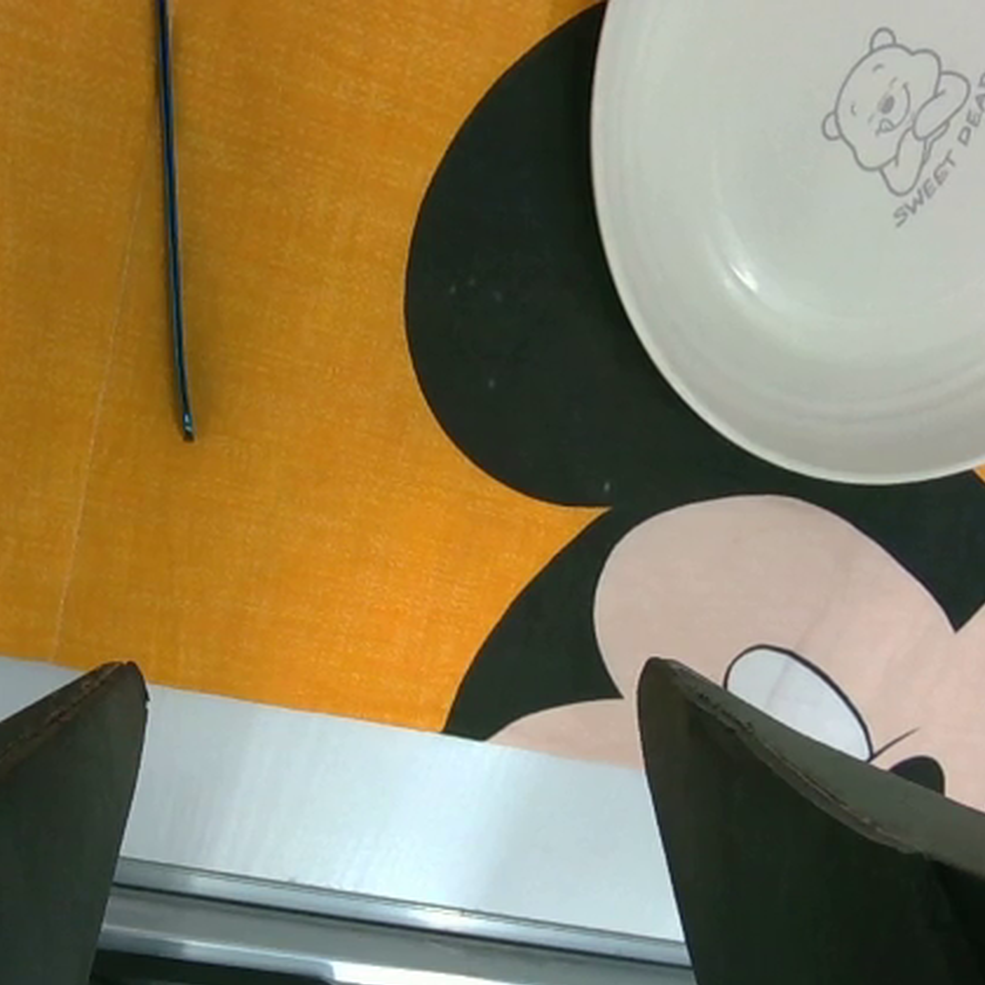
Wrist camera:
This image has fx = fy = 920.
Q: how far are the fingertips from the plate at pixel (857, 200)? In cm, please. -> 21.1 centimeters
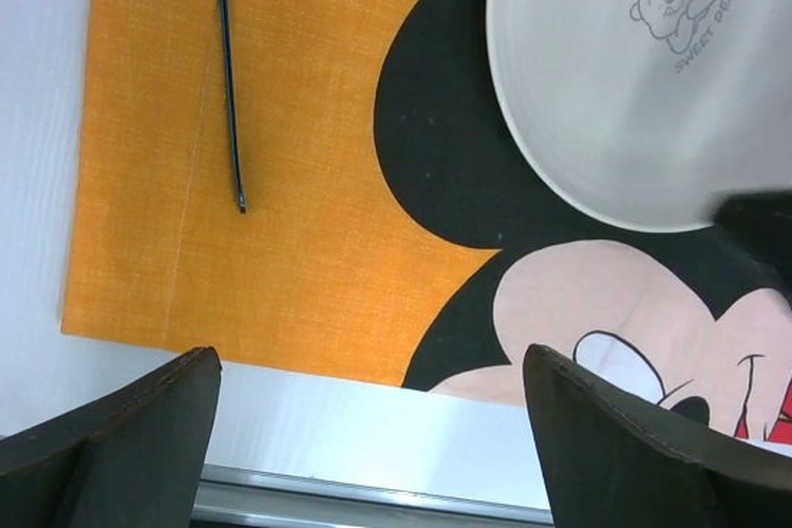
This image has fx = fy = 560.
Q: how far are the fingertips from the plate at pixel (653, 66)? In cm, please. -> 20.9 centimeters
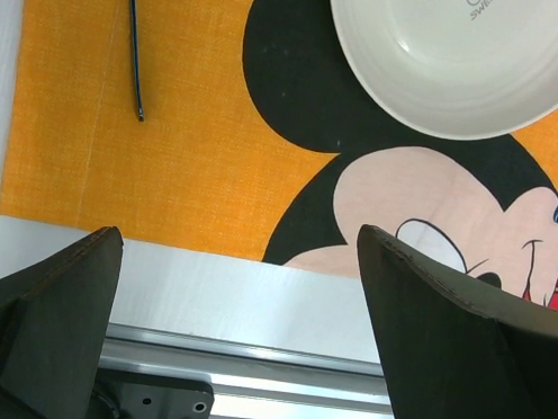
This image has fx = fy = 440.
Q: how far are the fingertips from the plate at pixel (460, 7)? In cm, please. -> 21.8 centimeters
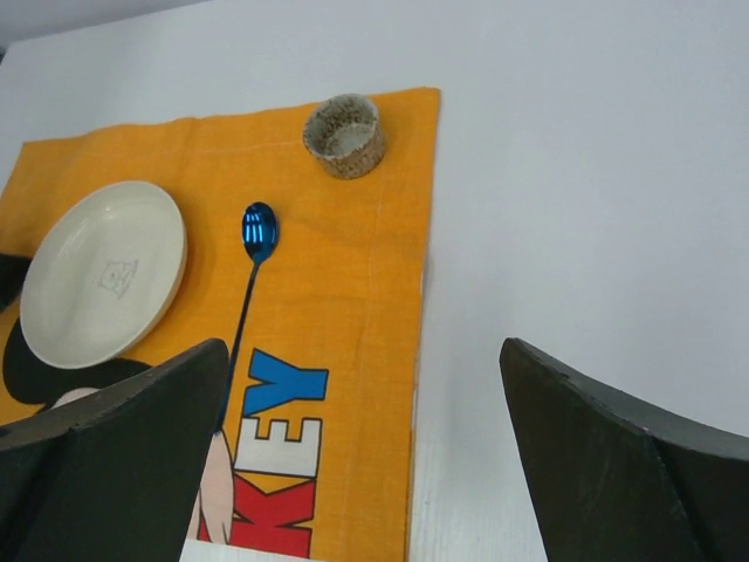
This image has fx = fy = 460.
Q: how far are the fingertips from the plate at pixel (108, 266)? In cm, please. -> 43.0 centimeters
